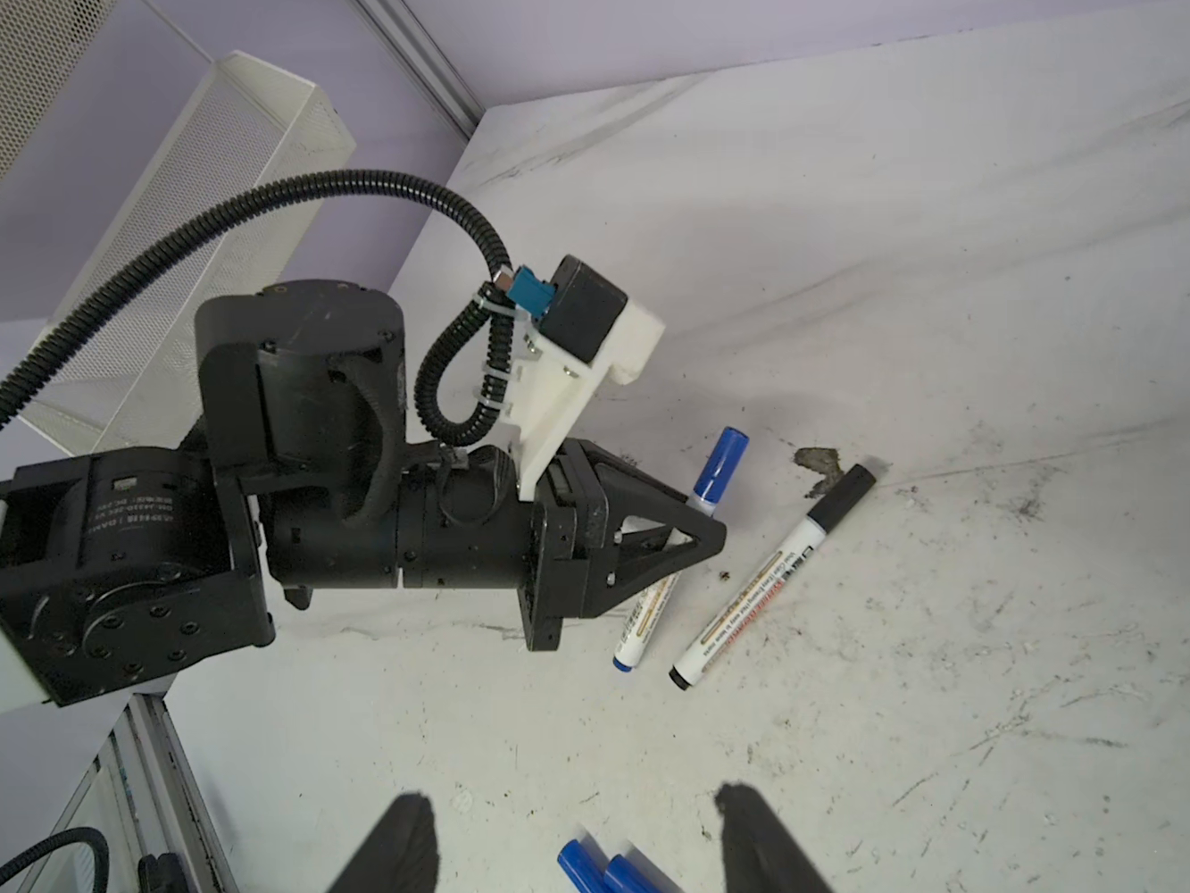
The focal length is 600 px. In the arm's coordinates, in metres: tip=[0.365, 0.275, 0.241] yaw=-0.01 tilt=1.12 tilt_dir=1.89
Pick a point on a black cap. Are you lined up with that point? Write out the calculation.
Black cap: pixel (855, 483)
Where the gripper would land if it went straight down: (852, 845)
Gap right in the picture: about 0.039 m
Gap up in the picture: about 0.141 m
Picture right, in the arm's axes = (cos(yaw), sin(yaw)) = (cos(-0.01), sin(-0.01)) = (1.000, -0.010)
Picture up, in the arm's axes = (-sin(yaw), cos(yaw)) = (0.010, 1.000)
Move = gap right * picture right + gap up * picture up = 0.039 * (1.000, -0.010) + 0.141 * (0.010, 1.000) = (0.040, 0.141) m
New position = tip + move = (0.365, 0.275) + (0.040, 0.141) = (0.405, 0.416) m
Distance to move = sqrt(0.040^2 + 0.141^2) = 0.147 m
Lined up (within 0.02 m)? 0.147 >= 0.02, so no
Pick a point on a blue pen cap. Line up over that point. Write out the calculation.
Blue pen cap: pixel (730, 446)
Where the gripper would land if it went straight down: (852, 845)
Gap right in the picture: about -0.010 m
Gap up in the picture: about 0.164 m
Picture right, in the arm's axes = (cos(yaw), sin(yaw)) = (cos(-0.01), sin(-0.01)) = (1.000, -0.010)
Picture up, in the arm's axes = (-sin(yaw), cos(yaw)) = (0.010, 1.000)
Move = gap right * picture right + gap up * picture up = -0.010 * (1.000, -0.010) + 0.164 * (0.010, 1.000) = (-0.008, 0.164) m
New position = tip + move = (0.365, 0.275) + (-0.008, 0.164) = (0.357, 0.439) m
Distance to move = sqrt((-0.008)^2 + 0.164^2) = 0.164 m
Lined up before the move (within 0.02 m)? 0.164 >= 0.02, so no
